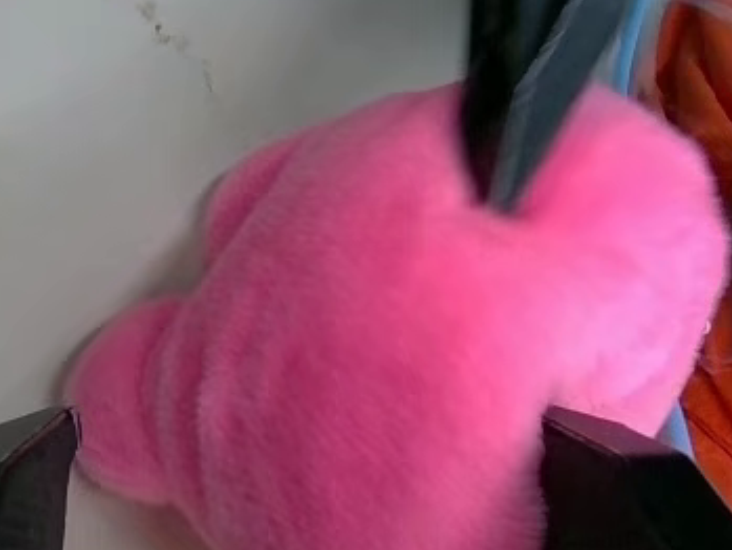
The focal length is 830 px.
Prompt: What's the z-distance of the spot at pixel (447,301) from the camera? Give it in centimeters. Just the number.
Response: 9.3

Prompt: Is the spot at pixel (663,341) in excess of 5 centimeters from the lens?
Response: Yes

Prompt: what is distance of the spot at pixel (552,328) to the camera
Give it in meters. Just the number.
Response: 0.096

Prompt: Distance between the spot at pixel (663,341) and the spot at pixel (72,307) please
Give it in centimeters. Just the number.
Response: 9.3

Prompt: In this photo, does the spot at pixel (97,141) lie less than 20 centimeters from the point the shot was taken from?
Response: Yes

